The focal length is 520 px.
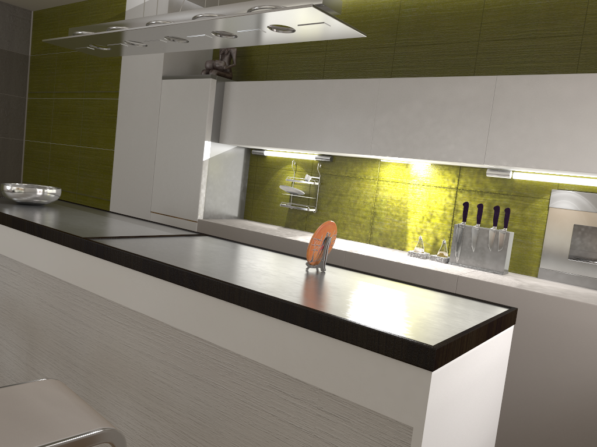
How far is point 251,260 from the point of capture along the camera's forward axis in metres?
1.99

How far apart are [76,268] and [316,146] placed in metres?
1.62

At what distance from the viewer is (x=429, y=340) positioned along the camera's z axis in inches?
47.7

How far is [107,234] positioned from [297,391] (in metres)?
1.11

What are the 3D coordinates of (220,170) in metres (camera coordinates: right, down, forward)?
(-0.56, -0.38, 3.73)

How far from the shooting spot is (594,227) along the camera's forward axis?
2533 millimetres

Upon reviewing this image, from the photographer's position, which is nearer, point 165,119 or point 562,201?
point 562,201

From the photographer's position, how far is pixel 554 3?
8.69ft

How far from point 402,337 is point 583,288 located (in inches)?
69.8

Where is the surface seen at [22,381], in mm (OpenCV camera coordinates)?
(-1484, 851, 2780)

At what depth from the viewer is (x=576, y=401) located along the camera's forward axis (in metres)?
2.18

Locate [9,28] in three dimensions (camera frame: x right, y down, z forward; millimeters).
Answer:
(-2742, -1853, 4897)

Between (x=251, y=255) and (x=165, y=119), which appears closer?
(x=251, y=255)

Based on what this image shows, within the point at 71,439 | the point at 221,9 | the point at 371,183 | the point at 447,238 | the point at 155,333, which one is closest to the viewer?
the point at 71,439

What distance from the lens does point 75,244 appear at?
6.71 feet

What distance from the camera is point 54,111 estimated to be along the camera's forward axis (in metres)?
4.80

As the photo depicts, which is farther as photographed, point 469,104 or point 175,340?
point 469,104

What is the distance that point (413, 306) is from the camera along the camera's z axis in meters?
1.54

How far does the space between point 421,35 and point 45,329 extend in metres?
2.66

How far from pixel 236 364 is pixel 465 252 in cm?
152

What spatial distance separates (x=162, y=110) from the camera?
385 cm

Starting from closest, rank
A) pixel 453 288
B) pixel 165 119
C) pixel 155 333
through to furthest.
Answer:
1. pixel 155 333
2. pixel 453 288
3. pixel 165 119

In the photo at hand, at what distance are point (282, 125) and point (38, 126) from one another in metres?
2.94
